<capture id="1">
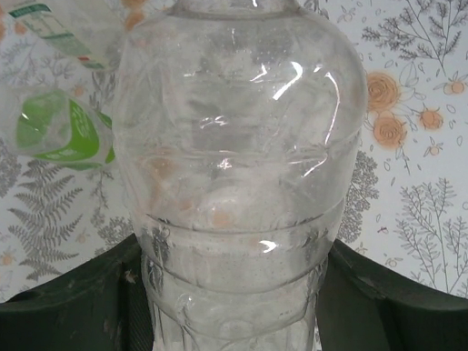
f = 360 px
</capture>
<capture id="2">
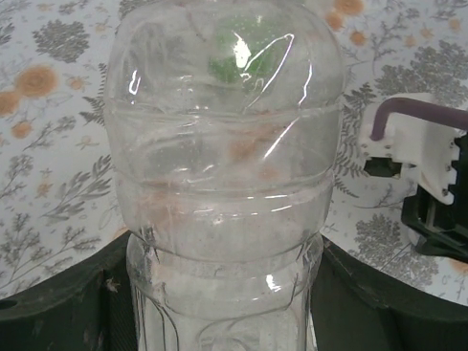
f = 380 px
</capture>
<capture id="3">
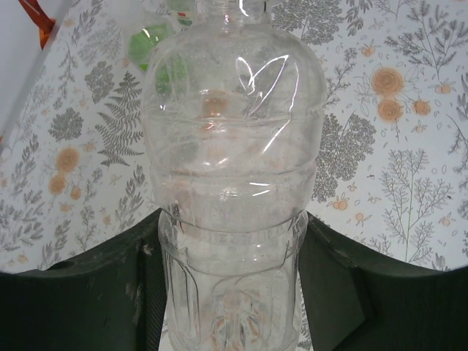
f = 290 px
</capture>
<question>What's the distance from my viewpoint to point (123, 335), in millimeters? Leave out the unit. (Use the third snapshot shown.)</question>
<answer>83</answer>
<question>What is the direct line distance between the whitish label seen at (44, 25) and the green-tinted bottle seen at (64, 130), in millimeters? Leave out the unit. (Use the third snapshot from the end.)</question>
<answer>111</answer>
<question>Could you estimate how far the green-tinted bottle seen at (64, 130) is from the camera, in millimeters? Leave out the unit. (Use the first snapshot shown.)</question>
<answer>300</answer>
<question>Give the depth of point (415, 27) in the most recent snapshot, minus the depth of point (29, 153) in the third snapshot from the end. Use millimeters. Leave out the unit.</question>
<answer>90</answer>
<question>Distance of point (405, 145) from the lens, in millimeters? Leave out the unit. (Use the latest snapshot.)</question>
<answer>362</answer>
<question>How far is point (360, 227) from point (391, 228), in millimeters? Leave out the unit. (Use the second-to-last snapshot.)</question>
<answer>33</answer>
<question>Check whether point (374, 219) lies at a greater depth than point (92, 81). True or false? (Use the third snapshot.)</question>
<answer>false</answer>
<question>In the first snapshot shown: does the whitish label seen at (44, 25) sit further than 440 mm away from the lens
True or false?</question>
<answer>false</answer>
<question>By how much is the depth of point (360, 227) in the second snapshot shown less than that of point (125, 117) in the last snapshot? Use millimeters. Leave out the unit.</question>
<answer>69</answer>
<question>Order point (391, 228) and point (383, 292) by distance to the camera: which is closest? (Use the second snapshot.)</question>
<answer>point (383, 292)</answer>
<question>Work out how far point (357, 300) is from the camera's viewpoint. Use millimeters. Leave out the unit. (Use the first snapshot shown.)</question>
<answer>82</answer>
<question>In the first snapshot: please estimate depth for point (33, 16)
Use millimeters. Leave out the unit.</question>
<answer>321</answer>
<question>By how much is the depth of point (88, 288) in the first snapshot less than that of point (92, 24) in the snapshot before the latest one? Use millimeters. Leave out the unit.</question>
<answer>351</answer>
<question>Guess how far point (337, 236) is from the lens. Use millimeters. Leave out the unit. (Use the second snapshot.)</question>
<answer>372</answer>
